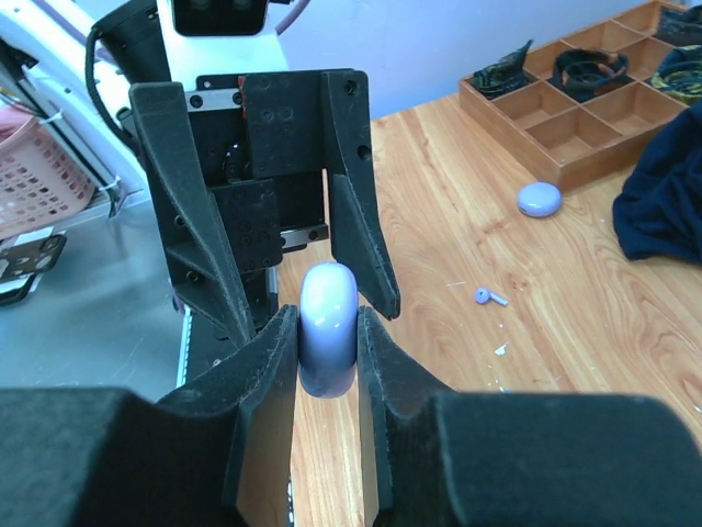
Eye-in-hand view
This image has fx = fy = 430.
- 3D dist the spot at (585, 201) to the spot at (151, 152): 50 centimetres
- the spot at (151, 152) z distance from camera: 17 centimetres
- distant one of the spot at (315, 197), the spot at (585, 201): the spot at (585, 201)
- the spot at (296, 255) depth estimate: 58 centimetres
